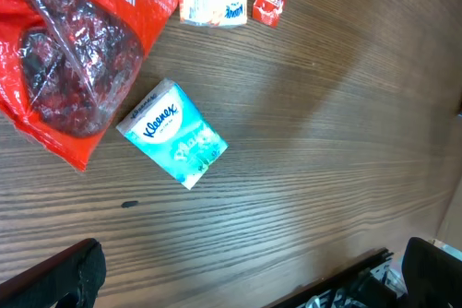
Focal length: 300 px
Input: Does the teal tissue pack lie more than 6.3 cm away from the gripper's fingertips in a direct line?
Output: yes
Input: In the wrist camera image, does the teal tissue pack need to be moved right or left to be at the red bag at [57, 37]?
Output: left
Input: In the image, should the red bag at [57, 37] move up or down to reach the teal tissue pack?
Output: down
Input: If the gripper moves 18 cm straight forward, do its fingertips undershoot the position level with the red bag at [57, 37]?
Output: no
